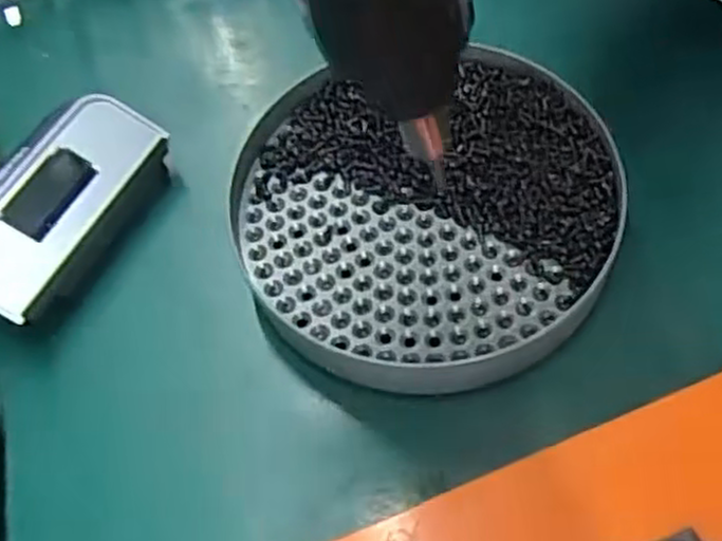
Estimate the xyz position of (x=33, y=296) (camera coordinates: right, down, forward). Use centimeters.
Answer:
(-9.3, 0.7, 22.8)

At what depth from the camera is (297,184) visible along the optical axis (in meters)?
0.246

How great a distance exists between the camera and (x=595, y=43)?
29.3cm

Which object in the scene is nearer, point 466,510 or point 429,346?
point 466,510

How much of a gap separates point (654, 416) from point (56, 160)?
187mm

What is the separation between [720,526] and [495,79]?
0.147 metres

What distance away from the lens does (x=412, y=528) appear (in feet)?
0.605

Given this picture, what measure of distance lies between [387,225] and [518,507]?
0.299 ft

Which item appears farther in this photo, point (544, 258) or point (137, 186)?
point (137, 186)

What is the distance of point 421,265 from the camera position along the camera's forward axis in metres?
0.228

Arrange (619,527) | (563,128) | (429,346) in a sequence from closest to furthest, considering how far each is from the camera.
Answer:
(619,527), (429,346), (563,128)

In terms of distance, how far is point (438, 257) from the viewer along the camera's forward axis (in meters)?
0.229

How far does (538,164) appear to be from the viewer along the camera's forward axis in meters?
0.234

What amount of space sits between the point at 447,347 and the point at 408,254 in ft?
0.104

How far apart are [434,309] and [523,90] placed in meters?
0.080

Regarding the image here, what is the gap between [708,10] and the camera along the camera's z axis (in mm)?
290

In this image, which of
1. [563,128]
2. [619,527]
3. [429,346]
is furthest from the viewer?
[563,128]

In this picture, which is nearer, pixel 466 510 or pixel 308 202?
pixel 466 510

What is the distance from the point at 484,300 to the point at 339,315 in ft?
0.134

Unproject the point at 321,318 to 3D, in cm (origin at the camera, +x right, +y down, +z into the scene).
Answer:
(-1.1, 1.3, 22.2)

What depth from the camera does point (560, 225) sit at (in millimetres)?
225

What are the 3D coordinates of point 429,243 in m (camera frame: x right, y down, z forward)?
(0.020, -0.008, 0.231)

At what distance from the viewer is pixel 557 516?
183 millimetres
